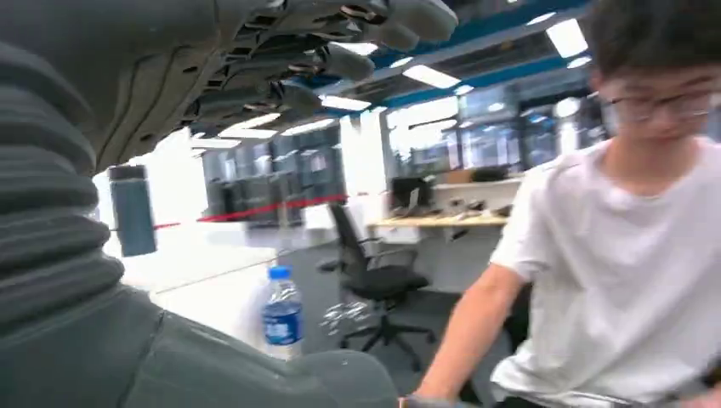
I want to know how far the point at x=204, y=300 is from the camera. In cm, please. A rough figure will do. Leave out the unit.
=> 53
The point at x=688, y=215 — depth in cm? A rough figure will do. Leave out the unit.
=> 60
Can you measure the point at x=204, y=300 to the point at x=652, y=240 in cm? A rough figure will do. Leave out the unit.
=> 74
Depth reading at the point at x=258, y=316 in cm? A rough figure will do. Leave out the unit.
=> 60
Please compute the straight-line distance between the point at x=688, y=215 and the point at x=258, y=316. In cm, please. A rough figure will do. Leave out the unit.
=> 73
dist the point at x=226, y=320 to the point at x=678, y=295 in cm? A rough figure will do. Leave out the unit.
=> 75
